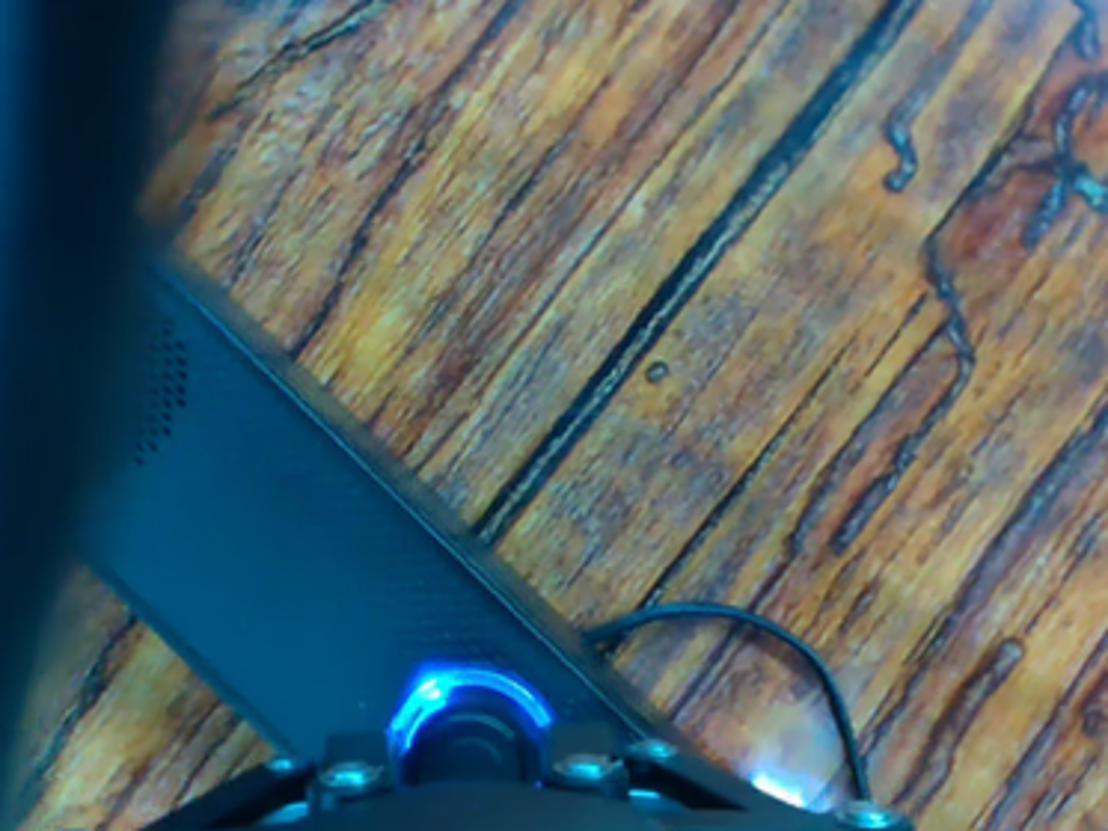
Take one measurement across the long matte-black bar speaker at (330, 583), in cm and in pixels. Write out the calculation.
True size: about 6.2 cm
Opposite edges: (224, 694), (424, 486)
Size in pixels = sqrt((424 - 224)^2 + (694 - 486)^2) = 289 px
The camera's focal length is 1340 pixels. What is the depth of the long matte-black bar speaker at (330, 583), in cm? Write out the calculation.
Depth = focal length * true size / size in pixels = 1340 * 6.2 / 289 = 28.7 cm
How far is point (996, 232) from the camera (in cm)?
34.6
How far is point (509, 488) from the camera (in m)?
0.35
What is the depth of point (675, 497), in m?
0.34
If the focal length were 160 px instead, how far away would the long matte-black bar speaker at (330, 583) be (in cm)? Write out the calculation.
Depth = focal length * true size / size in pixels = 160 * 6.2 / 289 = 3.4 cm
